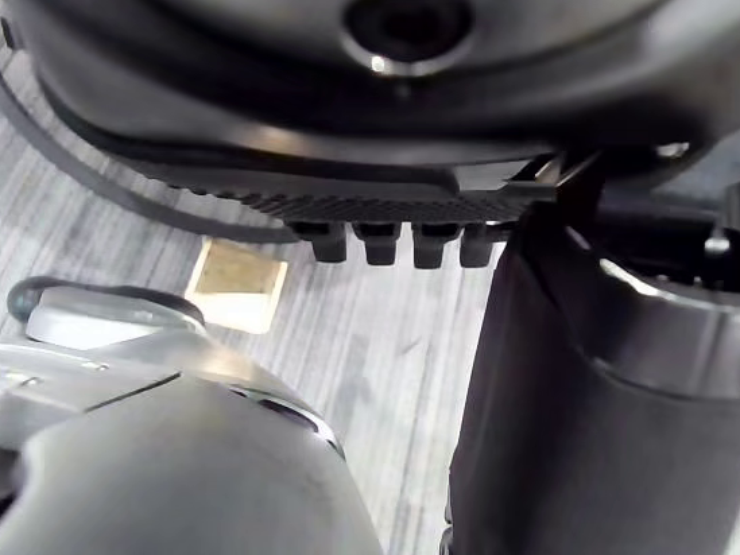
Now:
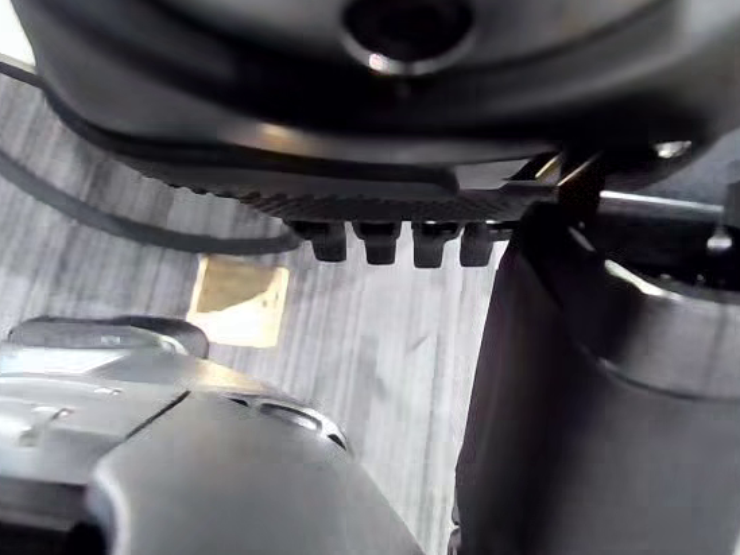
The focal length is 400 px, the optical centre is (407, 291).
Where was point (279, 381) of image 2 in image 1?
[268, 369]
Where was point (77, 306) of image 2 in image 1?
[82, 272]
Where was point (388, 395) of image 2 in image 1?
[374, 397]
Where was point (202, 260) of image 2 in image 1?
[206, 243]
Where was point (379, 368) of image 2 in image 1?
[367, 369]
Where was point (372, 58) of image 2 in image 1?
moved
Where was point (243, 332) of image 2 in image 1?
[237, 316]
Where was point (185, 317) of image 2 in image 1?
[183, 294]
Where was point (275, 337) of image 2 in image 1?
[268, 325]
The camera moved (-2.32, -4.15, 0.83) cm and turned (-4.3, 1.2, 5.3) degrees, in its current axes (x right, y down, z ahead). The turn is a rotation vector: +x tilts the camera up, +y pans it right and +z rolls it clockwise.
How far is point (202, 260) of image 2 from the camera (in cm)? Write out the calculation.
In image 1: (206, 243)
Lens distortion: small
Without the rotation = (206, 243) rotated by (4.3, -1.2, -5.3) degrees = (188, 231)
Disparity in y = 231 - 260 = -29 px
Pixels from centre = 231 - 291 = -60 px
Depth = (focal length * move down - pixels from centre * move ahead) / disparity = (400 * (-4.15) - (-60) * 0.83) / (-29) = (-1660 - (-49.8)) / (-29) = -1610.2 / (-29) = 55.5 cm
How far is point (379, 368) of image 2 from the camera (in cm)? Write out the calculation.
In image 1: (367, 369)
Lens distortion: small
Without the rotation = (367, 369) rotated by (4.3, -1.2, -5.3) degrees = (365, 342)
Disparity in y = 342 - 368 = -26 px
Pixels from centre = 342 - 291 = 51 px
Depth = (focal length * move down - pixels from centre * move ahead) / disparity = (400 * (-4.15) - 51 * 0.83) / (-26) = (-1660 - 42.33) / (-26) = -1702.33 / (-26) = 65.5 cm
